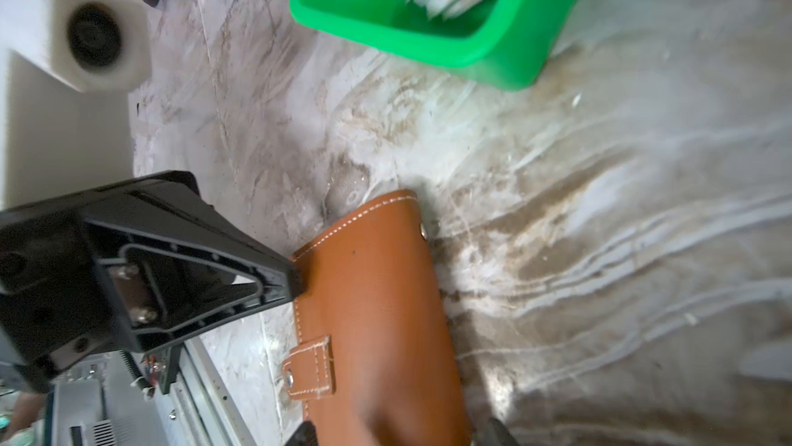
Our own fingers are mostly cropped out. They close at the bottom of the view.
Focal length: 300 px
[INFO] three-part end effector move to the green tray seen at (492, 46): 1.9 cm to the right, then 9.8 cm up, then 1.3 cm forward
